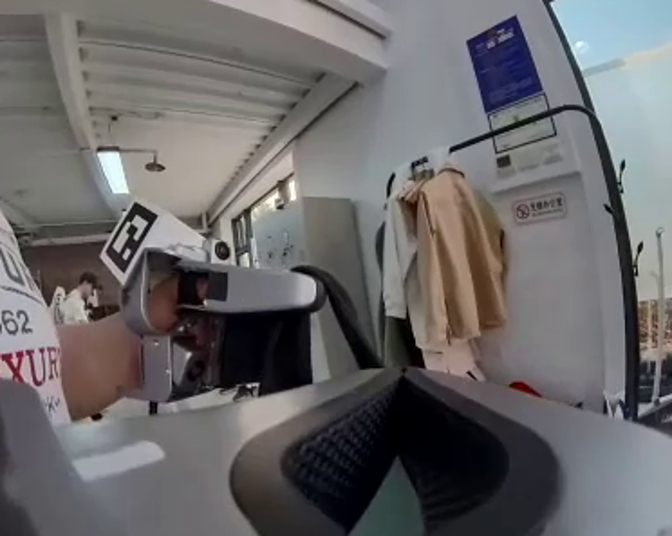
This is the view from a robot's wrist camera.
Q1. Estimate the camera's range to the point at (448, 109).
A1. Close to 1235 mm.

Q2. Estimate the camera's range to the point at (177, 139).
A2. Close to 2755 mm.

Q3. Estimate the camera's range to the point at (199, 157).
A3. Close to 3273 mm.

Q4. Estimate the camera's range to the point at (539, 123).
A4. Close to 864 mm.

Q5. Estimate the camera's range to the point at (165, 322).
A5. Close to 214 mm.

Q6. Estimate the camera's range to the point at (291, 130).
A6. Close to 2541 mm.

